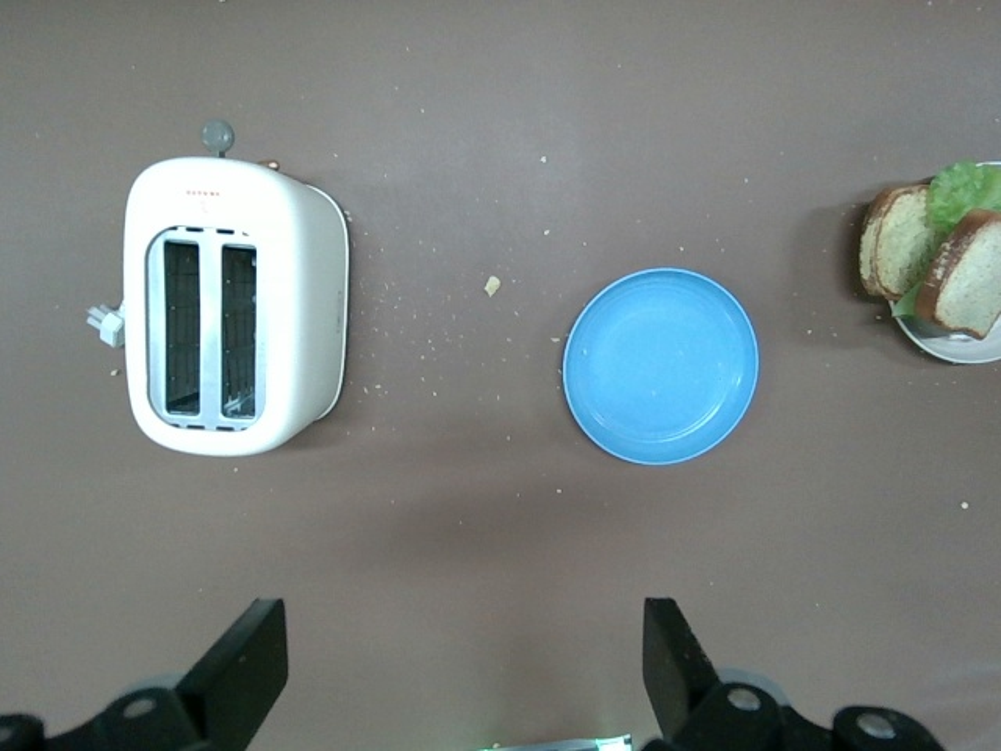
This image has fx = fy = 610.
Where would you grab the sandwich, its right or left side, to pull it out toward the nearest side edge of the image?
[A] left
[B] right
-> B
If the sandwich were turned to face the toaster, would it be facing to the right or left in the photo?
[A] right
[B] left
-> B
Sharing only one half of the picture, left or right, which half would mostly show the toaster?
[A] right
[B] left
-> B
